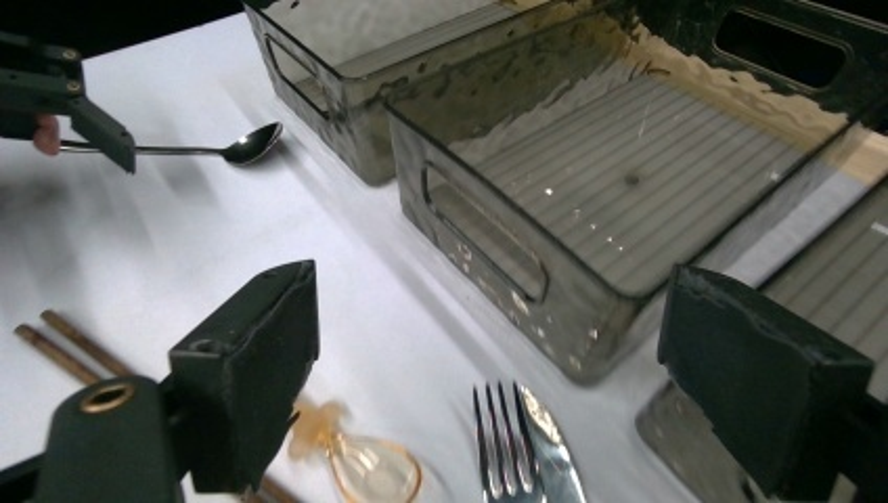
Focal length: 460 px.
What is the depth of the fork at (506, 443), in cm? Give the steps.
Physical size ≈ 2.2 cm
Opposite edges: (477, 447), (529, 441)
Apparent size = √((529 - 477)² + (447 - 441)²) = 52 px
Depth = focal length · physical size / apparent size = 460 · 2.2 / 52 = 19.5 cm
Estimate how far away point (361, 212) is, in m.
0.28
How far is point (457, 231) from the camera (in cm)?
22.7
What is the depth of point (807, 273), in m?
0.24
